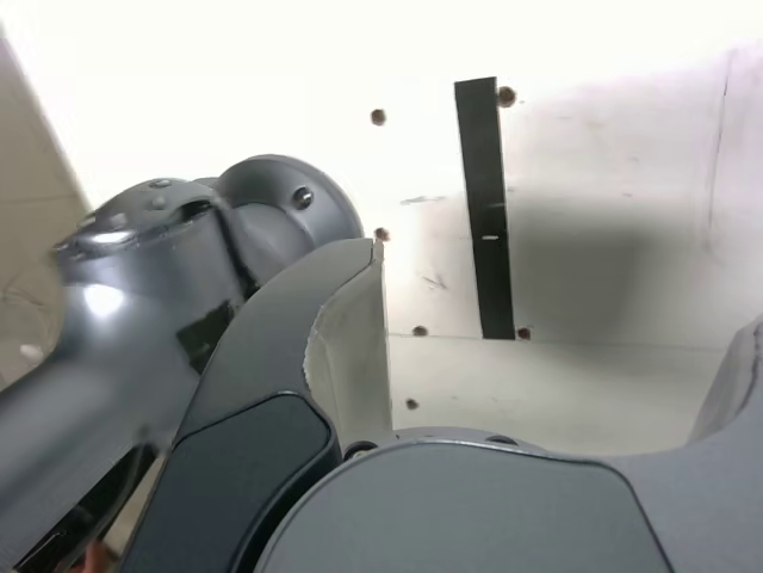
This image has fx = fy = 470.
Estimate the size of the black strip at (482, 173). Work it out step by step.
Physical size ≈ 14.7 cm
Edge pixels: (474, 80), (497, 338)
Size in the image = √((497 - 474)² + (338 - 80)²) = 259 px
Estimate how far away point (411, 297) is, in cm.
29.1
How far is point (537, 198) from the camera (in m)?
0.24
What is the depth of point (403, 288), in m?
0.29
